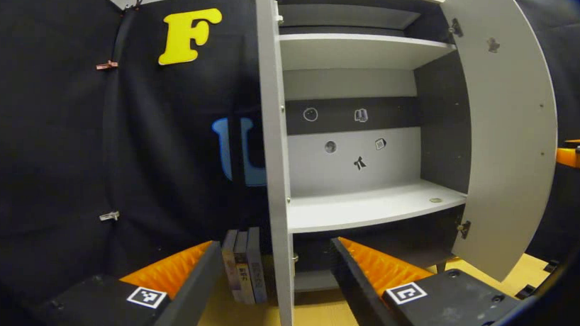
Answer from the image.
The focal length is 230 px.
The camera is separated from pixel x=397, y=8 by 466 millimeters.
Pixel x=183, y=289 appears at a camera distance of 86 millimeters.
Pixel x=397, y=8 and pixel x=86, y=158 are 1130 millimeters apart.
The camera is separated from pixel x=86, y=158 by 534 millimeters.
